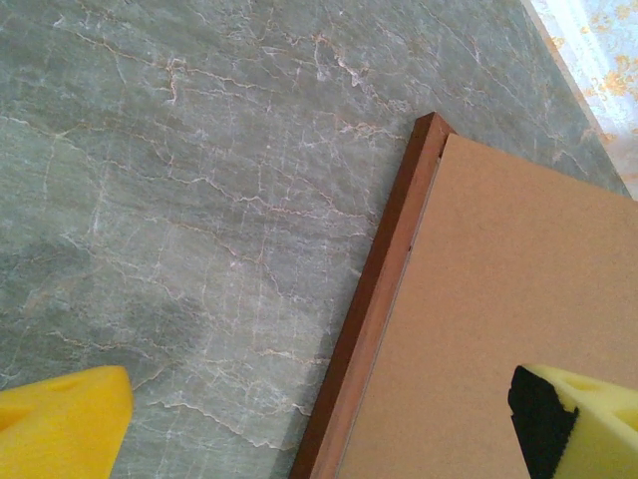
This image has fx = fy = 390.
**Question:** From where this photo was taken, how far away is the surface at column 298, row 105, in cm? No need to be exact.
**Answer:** about 21 centimeters

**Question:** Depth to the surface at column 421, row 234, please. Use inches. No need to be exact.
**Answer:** about 9 inches

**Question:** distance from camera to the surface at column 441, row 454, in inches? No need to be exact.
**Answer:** about 8 inches

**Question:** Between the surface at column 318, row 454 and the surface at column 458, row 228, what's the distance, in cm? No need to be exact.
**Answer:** about 14 centimeters

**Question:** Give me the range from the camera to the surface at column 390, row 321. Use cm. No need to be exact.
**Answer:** about 22 centimeters

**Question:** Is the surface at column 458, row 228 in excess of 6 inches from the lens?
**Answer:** yes

